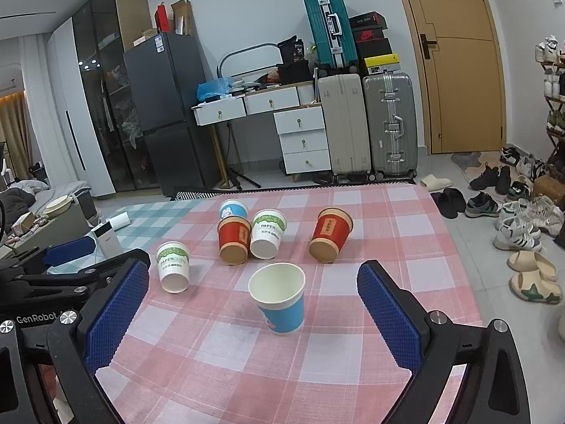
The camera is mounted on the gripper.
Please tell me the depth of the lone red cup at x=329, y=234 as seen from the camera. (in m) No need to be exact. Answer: 0.42m.
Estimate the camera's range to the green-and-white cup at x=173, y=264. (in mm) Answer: 441mm.
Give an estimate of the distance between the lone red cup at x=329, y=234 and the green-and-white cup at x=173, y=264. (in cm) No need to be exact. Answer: 28cm.
